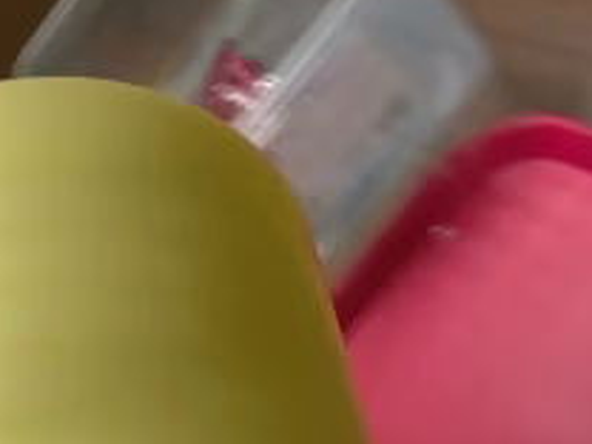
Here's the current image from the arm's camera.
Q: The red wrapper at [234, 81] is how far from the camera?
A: about 60.7 cm
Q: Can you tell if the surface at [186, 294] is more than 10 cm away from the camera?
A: no
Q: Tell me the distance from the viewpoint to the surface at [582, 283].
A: about 39.8 cm
